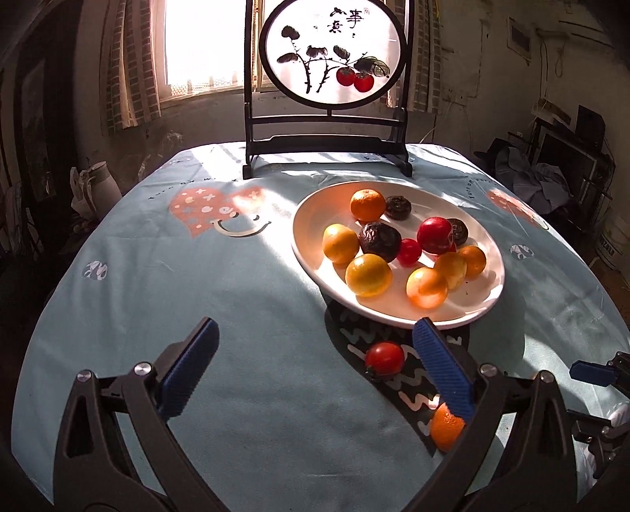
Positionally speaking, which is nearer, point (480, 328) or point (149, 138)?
point (480, 328)

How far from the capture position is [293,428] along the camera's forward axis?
13.2cm

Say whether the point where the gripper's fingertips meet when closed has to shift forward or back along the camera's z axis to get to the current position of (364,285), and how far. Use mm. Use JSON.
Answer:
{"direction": "forward", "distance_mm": 70}

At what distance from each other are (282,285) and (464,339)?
0.19 m

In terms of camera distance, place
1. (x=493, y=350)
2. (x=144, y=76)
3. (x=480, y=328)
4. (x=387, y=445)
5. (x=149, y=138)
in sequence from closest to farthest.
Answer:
(x=387, y=445) → (x=493, y=350) → (x=480, y=328) → (x=144, y=76) → (x=149, y=138)

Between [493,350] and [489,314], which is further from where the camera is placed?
[489,314]

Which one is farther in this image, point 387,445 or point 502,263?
point 502,263

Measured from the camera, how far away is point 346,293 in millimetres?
218

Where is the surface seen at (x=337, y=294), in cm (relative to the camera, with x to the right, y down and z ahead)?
(1.7, 3.4, 18.5)

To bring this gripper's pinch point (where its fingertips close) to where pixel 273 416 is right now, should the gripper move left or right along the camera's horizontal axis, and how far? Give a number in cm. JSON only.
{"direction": "left", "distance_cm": 2.9}

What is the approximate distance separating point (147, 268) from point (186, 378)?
0.22 meters

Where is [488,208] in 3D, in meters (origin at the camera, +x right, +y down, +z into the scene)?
(0.324, -0.077, 0.364)

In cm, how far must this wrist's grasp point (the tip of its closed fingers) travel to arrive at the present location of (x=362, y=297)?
9.7

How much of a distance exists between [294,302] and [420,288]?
4.43 inches

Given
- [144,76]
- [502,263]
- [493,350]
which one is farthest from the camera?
[144,76]

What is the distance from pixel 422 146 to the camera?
2.195 feet

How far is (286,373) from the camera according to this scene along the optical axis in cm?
16.5

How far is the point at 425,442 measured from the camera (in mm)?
118

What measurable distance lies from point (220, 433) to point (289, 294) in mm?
140

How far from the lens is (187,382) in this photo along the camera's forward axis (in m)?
0.07

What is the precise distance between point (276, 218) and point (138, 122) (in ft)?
3.33

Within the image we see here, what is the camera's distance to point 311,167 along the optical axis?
0.48m

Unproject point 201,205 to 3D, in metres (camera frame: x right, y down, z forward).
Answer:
(-0.173, -0.068, 0.337)

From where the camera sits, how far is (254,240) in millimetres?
286

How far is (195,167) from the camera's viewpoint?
481 millimetres

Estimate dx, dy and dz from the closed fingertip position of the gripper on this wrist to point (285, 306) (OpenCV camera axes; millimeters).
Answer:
(-27, 16, 84)

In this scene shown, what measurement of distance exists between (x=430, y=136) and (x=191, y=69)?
1.22 meters
